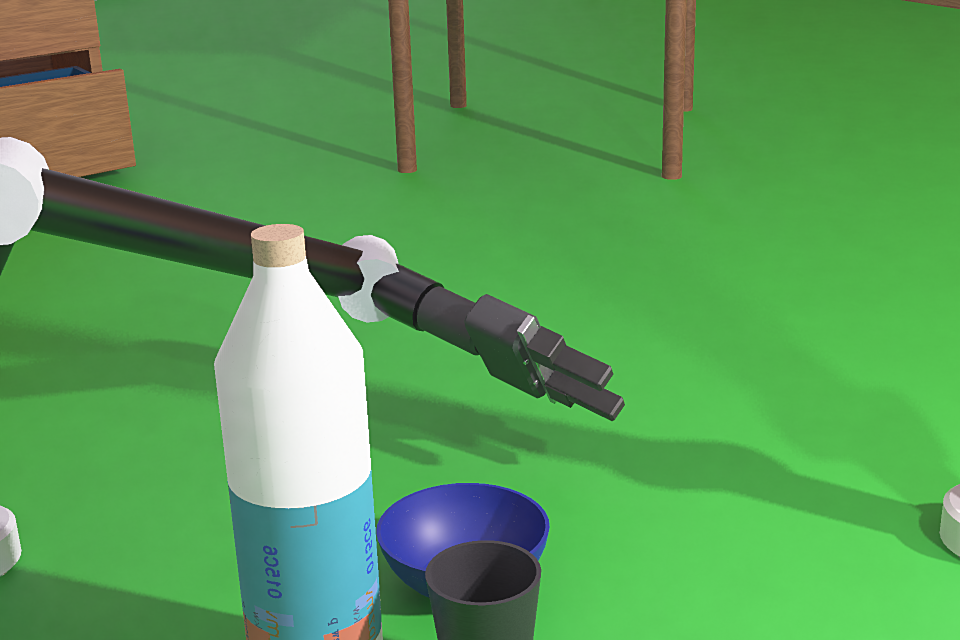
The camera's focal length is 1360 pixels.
How far into the scene is the bottle near (297, 455), counting from the camera? Answer in a sentence. -> The camera is separated from the bottle near (297, 455) by 789 mm.
Tell me the distance from the viewpoint to the bowl near (455, 523). Answer in a sentence. -> From where the picture was taken, the bowl near (455, 523) is about 1037 mm away.
How far off is point (318, 443) from whoever took this picture? Answer in a sentence. -> From the lens, point (318, 443) is about 790 mm away.
What depth does the camera see point (876, 103) at? Answer in a sentence. -> Seen from the camera, point (876, 103) lies at a depth of 2250 mm.
am i right that point (373, 637) is further from camera than point (913, 214)
(Y/N) -> N
Find the real distance, not the image one, between point (318, 443) and the bottle near (297, 455). Answer in a sentence. -> Going straight from point (318, 443) to the bottle near (297, 455) covers 14 mm.
which one is more distant point (336, 611) or point (921, 451)
Answer in a sentence. -> Of point (336, 611) and point (921, 451), the one sitting further away is point (921, 451).
